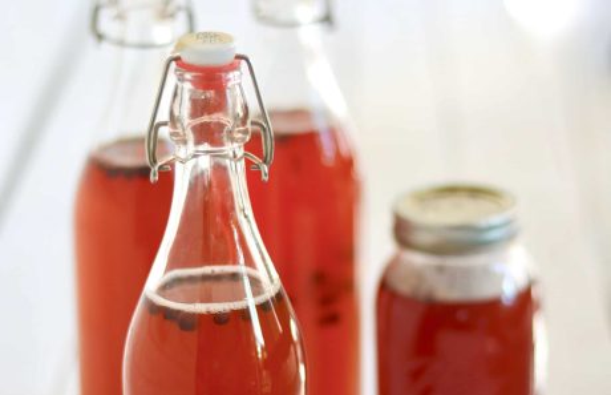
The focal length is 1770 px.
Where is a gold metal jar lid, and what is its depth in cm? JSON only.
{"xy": [454, 218], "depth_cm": 100.0}
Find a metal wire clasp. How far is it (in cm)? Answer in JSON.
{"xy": [164, 124], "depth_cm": 80.3}
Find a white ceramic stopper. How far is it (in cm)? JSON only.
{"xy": [206, 48], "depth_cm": 76.7}
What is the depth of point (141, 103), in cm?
97.3
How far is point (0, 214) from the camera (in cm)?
109.6
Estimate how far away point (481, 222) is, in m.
0.991
